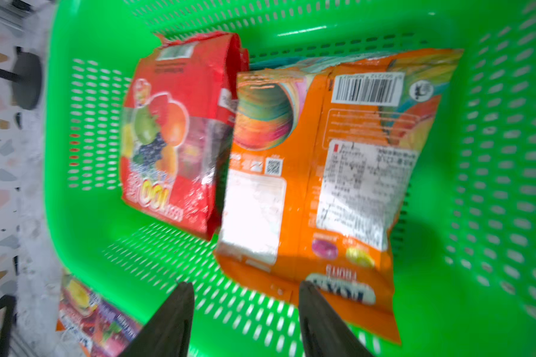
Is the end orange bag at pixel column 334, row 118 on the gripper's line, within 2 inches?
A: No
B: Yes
A
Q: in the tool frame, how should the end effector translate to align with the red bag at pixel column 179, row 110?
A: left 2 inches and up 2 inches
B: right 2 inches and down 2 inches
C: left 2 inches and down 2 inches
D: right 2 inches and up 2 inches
A
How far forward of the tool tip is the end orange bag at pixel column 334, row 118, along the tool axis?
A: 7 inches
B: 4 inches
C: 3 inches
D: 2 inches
C
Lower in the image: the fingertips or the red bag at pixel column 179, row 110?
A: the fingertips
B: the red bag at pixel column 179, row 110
A
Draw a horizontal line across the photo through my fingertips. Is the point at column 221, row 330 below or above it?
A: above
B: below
B
